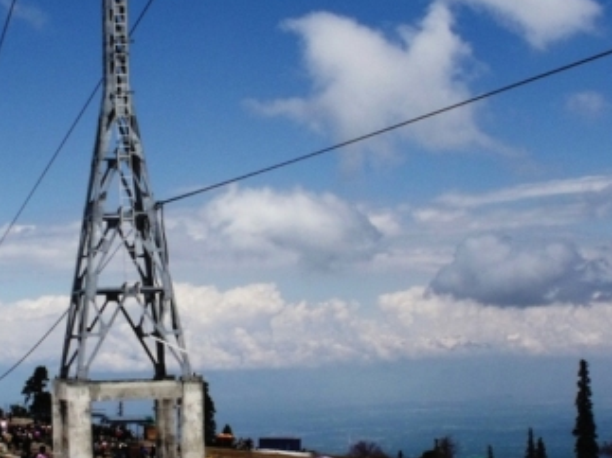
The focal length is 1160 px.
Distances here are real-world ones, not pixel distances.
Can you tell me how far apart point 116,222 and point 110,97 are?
3683 mm

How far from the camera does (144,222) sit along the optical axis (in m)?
33.8

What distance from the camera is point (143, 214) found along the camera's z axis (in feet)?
111

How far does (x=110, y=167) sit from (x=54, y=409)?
7.26 m

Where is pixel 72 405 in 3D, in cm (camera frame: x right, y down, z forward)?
(-637, 485, 3117)

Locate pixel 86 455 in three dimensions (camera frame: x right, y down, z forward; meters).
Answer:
(-6.00, 6.19, 31.15)

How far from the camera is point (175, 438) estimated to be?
109 feet

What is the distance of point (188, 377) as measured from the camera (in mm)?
32723

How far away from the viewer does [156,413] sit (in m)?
33.5

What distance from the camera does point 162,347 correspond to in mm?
33595

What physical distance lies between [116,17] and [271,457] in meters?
42.8

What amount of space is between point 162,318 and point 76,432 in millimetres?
4427

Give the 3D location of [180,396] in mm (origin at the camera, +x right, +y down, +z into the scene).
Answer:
(-3554, 4769, 32691)

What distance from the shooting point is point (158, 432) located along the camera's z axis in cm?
3354

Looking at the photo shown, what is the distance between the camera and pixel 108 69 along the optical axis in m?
34.0

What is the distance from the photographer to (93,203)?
1322 inches
